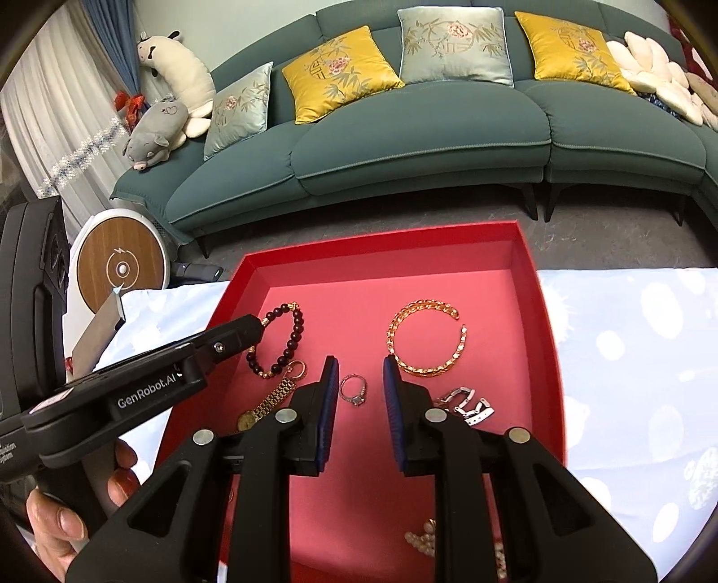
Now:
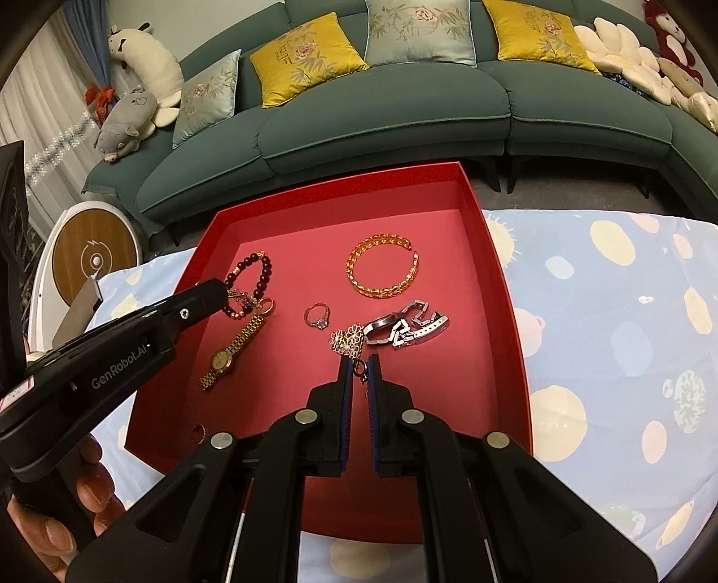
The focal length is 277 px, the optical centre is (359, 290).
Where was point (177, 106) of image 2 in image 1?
[209, 117]
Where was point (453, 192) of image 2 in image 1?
[507, 252]
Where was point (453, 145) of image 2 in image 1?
[493, 171]
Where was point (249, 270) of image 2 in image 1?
[279, 322]
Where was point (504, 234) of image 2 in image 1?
[558, 304]
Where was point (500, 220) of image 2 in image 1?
[554, 285]
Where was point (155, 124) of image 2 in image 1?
[186, 135]
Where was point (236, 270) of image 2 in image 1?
[265, 321]
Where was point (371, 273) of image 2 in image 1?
[414, 346]
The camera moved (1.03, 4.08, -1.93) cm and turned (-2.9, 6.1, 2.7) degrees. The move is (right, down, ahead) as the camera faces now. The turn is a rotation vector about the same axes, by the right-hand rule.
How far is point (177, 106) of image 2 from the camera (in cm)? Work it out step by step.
Match in image 1: (209, 117)
Lens distortion: too large to triangulate
Estimated depth ≈ 97.9 cm
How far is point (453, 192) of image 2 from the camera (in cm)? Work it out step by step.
Match in image 1: (507, 252)
Lens distortion: too large to triangulate
Estimated depth ≈ 21.7 cm
